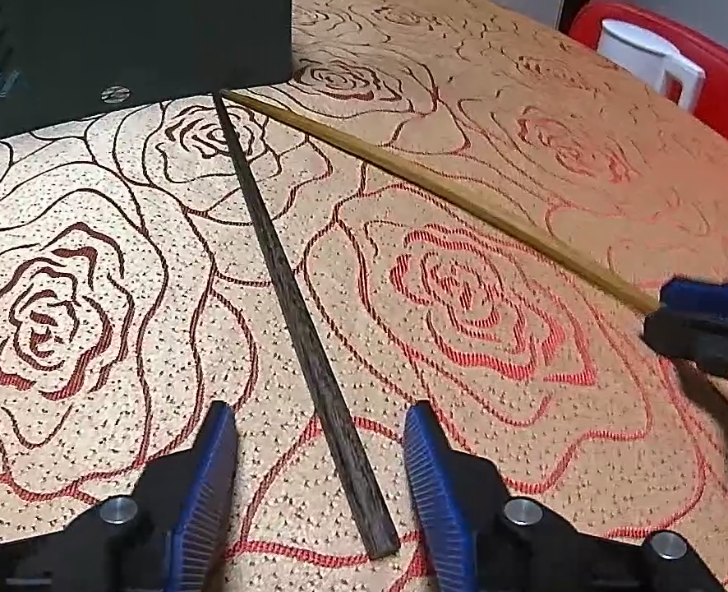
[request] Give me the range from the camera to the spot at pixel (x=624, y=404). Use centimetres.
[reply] 14.4 centimetres.
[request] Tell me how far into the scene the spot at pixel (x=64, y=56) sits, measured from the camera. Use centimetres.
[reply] 21.2 centimetres.
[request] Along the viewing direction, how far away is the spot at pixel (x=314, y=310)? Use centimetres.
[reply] 15.9 centimetres.
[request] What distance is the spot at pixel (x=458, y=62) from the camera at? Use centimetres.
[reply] 32.8 centimetres.
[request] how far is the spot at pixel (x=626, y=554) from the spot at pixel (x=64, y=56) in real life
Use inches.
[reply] 11.8 inches.
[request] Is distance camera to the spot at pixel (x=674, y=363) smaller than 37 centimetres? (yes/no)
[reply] Yes.
